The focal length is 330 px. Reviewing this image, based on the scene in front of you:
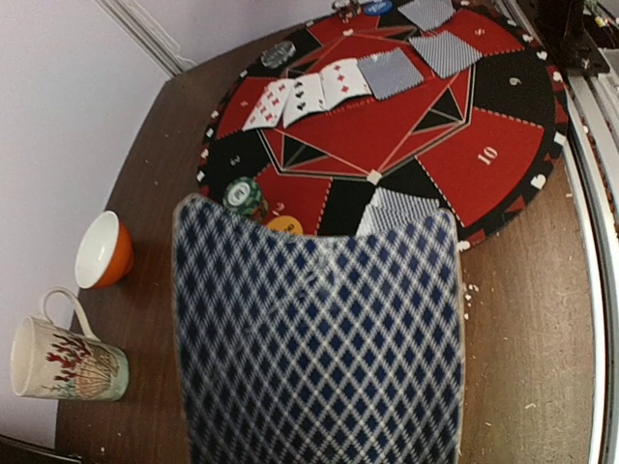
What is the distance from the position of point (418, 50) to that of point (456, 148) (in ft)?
0.542

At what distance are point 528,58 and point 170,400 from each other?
0.564 m

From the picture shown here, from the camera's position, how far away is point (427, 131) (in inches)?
11.88

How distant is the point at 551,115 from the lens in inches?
9.90

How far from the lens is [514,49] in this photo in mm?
299

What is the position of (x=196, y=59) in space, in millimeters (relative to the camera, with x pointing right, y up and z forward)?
(-297, 442, 669)

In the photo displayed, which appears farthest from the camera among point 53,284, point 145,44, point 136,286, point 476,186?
point 145,44

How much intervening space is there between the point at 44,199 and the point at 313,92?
1.596 feet

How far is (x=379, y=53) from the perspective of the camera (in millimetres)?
382

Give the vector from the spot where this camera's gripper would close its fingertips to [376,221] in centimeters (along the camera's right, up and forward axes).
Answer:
(4.9, 6.9, 18.7)

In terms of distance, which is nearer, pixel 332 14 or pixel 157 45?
pixel 332 14

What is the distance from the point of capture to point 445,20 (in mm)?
357

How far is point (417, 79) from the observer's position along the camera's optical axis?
332 mm

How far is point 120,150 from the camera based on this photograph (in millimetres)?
569

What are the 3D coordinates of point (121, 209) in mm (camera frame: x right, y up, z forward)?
(-345, 56, 495)

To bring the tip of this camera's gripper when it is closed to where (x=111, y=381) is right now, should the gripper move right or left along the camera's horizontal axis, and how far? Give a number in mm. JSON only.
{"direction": "left", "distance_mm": 251}

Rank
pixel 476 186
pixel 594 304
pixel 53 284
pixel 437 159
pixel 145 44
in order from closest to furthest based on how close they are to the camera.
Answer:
pixel 594 304, pixel 476 186, pixel 437 159, pixel 53 284, pixel 145 44

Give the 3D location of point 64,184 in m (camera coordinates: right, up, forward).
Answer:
(-0.461, 0.103, 0.458)

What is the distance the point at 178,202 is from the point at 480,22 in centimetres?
49.0

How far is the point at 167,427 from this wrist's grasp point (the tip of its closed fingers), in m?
0.298

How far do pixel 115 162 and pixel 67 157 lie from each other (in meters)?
0.110

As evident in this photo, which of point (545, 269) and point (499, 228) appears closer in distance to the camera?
point (545, 269)

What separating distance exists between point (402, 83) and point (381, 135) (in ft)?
0.266

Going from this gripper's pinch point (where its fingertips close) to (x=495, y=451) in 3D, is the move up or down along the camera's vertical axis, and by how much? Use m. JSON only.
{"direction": "down", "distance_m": 0.098}

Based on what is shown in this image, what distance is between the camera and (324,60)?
0.420 metres

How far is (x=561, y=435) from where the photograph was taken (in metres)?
0.159

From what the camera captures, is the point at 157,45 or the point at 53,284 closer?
the point at 53,284
